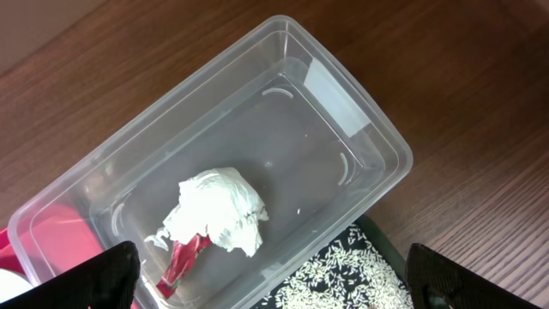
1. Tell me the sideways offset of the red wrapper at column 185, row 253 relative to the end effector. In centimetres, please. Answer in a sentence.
To line the gripper up with the red wrapper at column 185, row 253, it needs to move 9.4 centimetres to the left.
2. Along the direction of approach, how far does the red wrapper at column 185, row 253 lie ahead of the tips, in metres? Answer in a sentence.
The forward distance from the fingertips along the approach axis to the red wrapper at column 185, row 253 is 0.156 metres.
